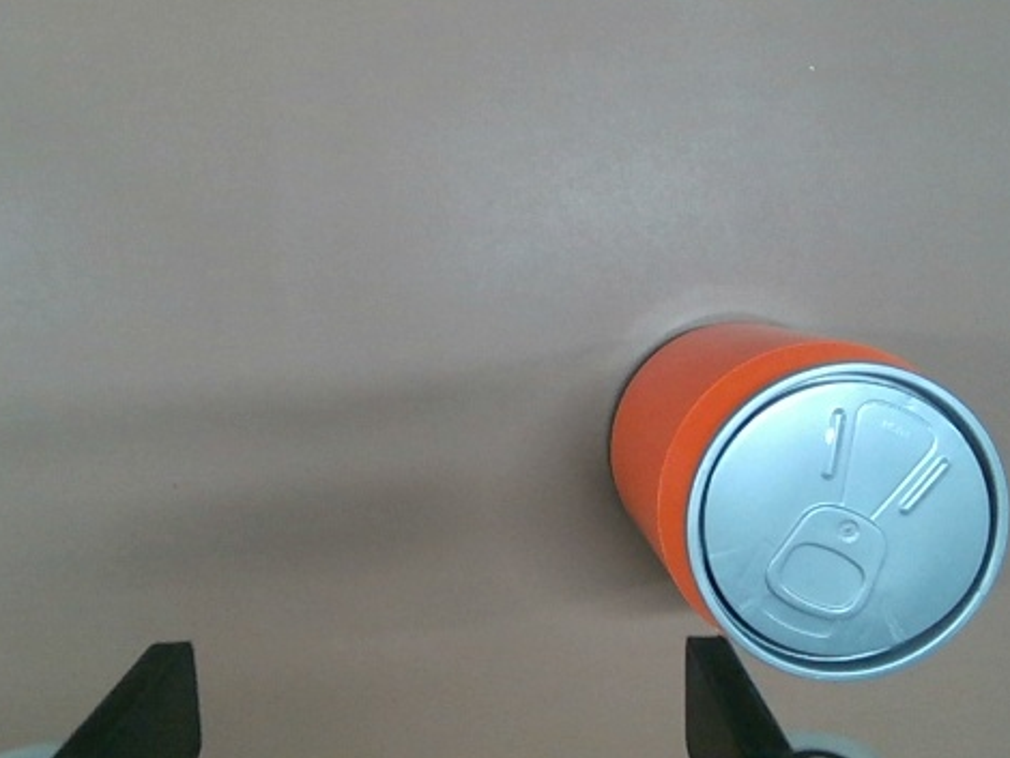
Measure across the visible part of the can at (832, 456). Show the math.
Physical span ~ 16.2 cm
Opposite edges: (708, 617), (906, 362)
Span in the image = sqrt((906 - 708)**2 + (617 - 362)**2) = 323 px
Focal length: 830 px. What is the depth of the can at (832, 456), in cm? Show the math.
Depth = focal length * physical span / span in the image = 830 * 16.2 / 323 = 41.6 cm
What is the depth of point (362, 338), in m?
0.611
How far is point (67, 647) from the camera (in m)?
0.630
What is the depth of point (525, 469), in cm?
62.2
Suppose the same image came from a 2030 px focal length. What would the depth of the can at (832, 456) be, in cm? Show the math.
Depth = focal length * physical span / span in the image = 2030 * 16.2 / 323 = 101.8 cm
